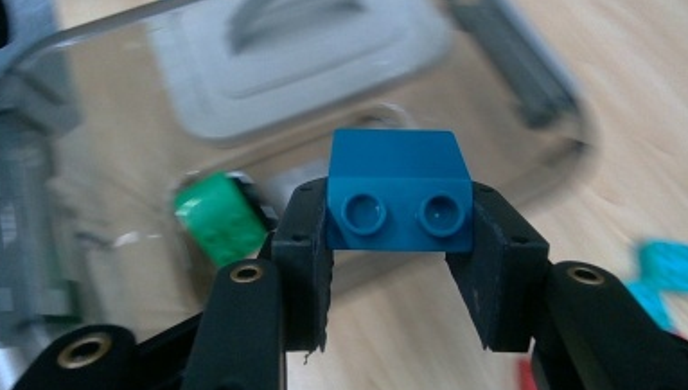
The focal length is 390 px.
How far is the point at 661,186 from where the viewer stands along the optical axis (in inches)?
11.47

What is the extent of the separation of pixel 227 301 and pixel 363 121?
26.2 centimetres

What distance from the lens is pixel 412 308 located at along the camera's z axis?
261 millimetres

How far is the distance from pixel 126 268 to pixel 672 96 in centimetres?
45.2

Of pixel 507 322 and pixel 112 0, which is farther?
pixel 112 0

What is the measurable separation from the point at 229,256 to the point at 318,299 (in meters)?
0.172

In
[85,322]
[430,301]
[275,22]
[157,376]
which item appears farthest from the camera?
[275,22]

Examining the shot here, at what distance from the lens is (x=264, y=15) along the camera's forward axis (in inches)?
13.70

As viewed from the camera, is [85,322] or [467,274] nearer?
[467,274]

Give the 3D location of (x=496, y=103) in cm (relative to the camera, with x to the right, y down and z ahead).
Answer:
(12.7, -7.6, 32.0)

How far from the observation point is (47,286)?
16.0cm

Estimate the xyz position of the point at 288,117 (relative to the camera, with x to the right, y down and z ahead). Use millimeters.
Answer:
(-44, -61, 310)

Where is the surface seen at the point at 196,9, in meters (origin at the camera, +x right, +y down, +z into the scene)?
(-0.132, -0.166, 0.352)

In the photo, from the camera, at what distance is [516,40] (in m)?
0.186

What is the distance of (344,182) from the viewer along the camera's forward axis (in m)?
0.093

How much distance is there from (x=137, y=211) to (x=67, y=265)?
12.7cm

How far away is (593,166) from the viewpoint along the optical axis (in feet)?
0.977

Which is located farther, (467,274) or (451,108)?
(451,108)

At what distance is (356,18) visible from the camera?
0.346 meters

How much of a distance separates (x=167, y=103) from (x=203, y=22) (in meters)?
0.084

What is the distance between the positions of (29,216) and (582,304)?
0.204 meters

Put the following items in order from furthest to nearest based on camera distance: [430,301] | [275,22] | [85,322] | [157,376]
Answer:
1. [275,22]
2. [430,301]
3. [85,322]
4. [157,376]

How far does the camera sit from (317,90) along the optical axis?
1.046 feet
